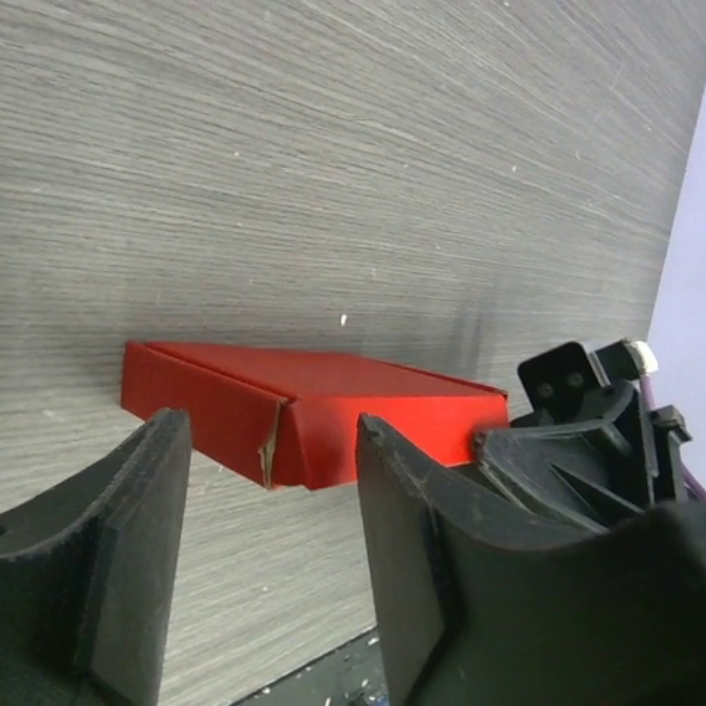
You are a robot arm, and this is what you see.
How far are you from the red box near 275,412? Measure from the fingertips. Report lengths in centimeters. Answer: 0.6
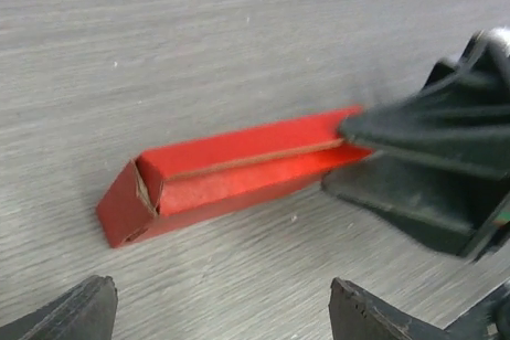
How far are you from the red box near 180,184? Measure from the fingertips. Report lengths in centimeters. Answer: 4.4
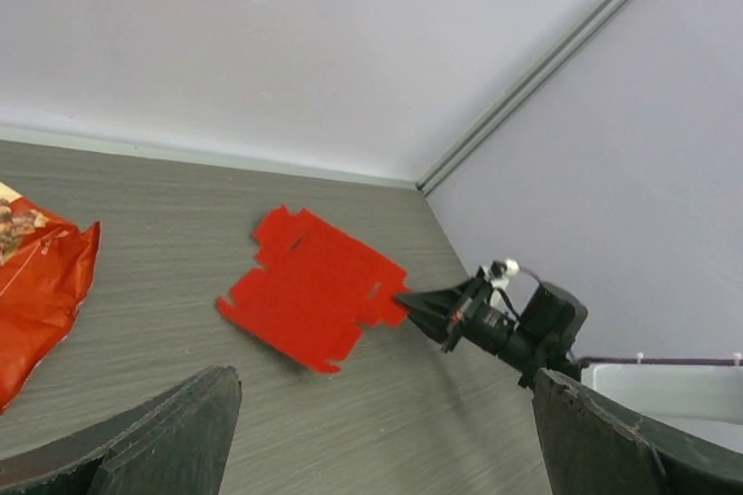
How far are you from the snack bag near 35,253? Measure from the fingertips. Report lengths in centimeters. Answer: 45.0
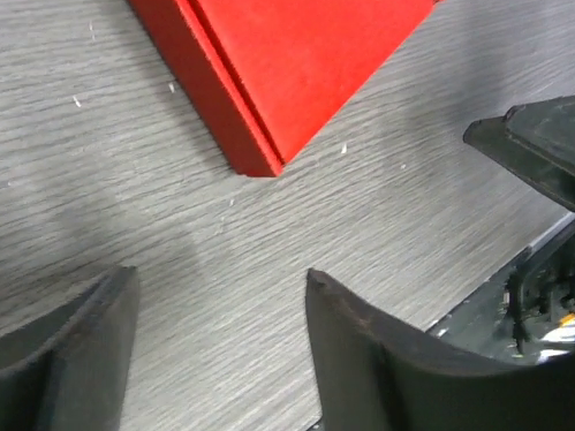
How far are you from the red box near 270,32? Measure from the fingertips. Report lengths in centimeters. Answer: 8.4
